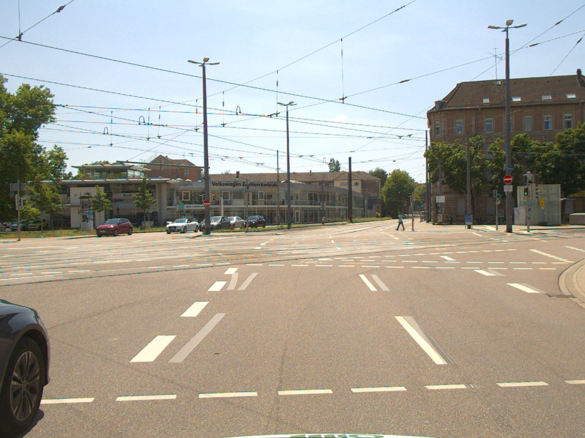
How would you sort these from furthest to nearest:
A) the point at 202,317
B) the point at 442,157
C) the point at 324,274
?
1. the point at 442,157
2. the point at 324,274
3. the point at 202,317

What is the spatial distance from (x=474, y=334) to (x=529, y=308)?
7.83 feet

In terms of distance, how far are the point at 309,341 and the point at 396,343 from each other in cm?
107

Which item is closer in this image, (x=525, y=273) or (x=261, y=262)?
(x=525, y=273)

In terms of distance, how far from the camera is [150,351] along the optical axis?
22.1ft

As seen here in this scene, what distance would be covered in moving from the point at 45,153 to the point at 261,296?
222 ft

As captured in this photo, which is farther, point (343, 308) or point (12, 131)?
point (12, 131)

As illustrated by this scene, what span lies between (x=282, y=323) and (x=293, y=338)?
1067 mm

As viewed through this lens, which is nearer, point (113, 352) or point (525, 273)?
point (113, 352)

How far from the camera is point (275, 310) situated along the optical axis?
9.76 m

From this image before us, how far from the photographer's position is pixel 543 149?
76.3 meters

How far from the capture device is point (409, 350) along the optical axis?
6.92m

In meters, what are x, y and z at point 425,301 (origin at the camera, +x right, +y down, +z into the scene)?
(2.40, 1.43, 10.67)

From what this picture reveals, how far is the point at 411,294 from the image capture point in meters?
11.5

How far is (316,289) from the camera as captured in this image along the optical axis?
12.3 metres

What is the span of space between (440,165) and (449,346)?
231 feet

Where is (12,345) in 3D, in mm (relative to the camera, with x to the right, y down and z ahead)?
(-1950, 842, 4169)

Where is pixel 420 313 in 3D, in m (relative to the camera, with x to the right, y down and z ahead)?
(2.06, 1.45, 9.42)

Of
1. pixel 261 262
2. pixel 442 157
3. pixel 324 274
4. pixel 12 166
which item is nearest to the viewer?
pixel 324 274

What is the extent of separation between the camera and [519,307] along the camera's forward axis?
9.98m

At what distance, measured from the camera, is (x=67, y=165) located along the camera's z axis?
2868 inches

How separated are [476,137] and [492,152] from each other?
127 inches

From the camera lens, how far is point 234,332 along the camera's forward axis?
313 inches
